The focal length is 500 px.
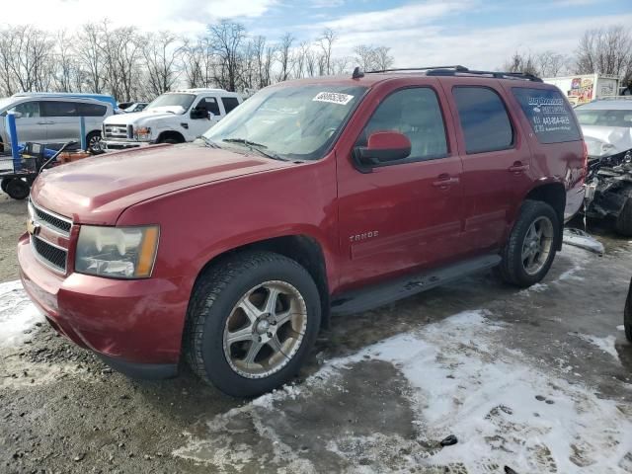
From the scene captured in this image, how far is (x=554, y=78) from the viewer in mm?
33875

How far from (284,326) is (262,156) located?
3.63 feet

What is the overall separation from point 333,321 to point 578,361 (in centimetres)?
180

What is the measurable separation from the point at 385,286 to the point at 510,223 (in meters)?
1.61

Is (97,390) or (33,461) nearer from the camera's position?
(33,461)

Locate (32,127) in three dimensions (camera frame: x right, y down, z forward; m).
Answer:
(-8.18, -3.15, 14.55)

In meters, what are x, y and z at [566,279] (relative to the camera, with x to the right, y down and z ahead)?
(2.61, 0.45, 5.27)

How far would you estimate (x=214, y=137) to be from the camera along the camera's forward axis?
3994 mm

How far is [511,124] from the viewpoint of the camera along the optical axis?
4461 mm

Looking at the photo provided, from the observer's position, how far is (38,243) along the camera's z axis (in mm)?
3018

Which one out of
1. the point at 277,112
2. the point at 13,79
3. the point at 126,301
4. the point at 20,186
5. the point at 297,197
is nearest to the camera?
the point at 126,301

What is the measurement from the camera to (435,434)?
2.71 metres

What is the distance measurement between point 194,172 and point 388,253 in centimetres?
144

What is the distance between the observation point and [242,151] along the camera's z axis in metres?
3.48

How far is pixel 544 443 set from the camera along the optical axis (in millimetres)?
2617

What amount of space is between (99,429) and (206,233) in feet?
4.05

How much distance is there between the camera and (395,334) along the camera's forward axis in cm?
388

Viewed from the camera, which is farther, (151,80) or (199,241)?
(151,80)

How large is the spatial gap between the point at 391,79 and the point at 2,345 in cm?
335

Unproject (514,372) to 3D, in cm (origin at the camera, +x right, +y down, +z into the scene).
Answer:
(131, 90, 333)

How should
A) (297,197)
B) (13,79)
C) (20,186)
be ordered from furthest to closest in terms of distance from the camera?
(13,79) → (20,186) → (297,197)

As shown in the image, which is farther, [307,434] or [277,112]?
[277,112]

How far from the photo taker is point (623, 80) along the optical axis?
167 ft
